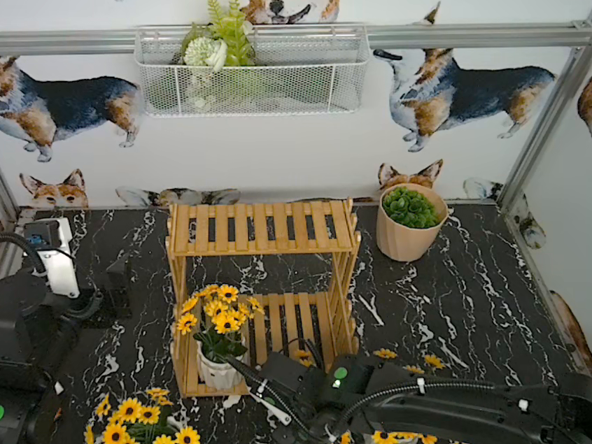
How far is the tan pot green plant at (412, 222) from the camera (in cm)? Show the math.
Endpoints: (412, 183), (412, 261)
Actual size: about 16.6 cm
Size in the image = 261 - 183 = 78 px
Focal length: about 520 px
Depth = focal length * actual size / size in the image = 520 * 16.6 / 78 = 110.7 cm
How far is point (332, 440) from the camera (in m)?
0.574
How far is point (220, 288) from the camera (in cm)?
86.9
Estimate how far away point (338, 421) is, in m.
0.572
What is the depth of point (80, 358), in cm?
99.8
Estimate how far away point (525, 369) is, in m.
0.970
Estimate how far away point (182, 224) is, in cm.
82.7
